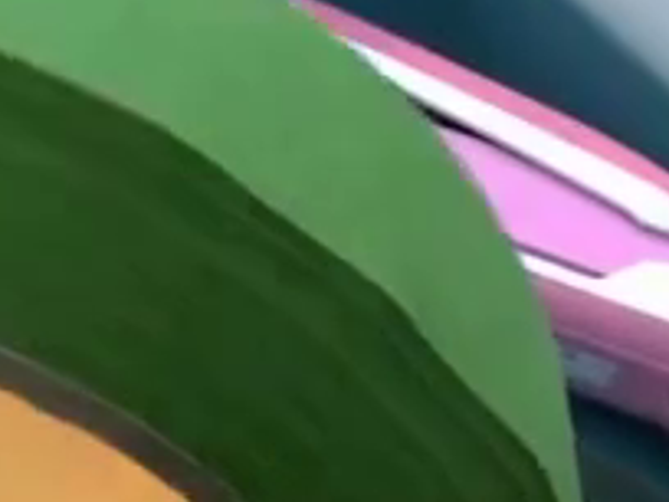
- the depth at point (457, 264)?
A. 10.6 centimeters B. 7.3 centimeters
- B.
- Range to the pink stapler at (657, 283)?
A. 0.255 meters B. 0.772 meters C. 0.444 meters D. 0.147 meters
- A.
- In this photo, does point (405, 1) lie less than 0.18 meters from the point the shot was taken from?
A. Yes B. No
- B.
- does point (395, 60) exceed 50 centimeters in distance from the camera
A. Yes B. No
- B.
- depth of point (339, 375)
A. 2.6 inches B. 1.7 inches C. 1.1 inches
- A.
